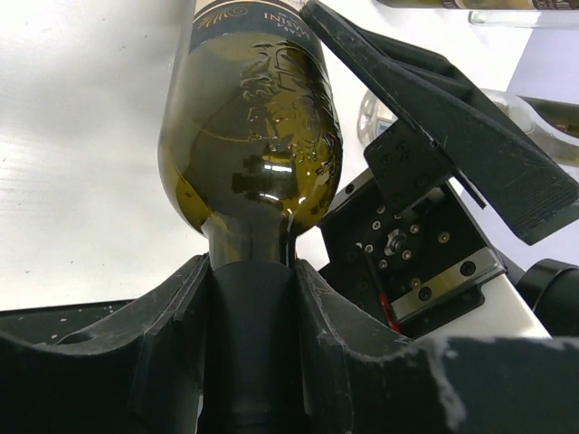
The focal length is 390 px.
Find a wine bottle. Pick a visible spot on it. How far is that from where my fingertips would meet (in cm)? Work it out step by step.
Where the fingertips would meet: pixel (254, 265), depth ≈ 14.9 cm
Wine bottle: pixel (249, 136), depth ≈ 12.7 cm
Ahead = object depth − fingertip depth = 12.7 − 14.9 = -2.2 cm
Right of the fingertips ≈ -0.1 cm
Down from the fingertips ≈ -4.4 cm
Straight-line distance = √(ahead² + right² + down²) = √((-2.2)² + (-0.1)² + (-4.4)²) = 4.9 cm
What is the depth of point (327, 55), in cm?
37.3
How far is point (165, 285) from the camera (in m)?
0.109
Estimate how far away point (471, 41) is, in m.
0.531
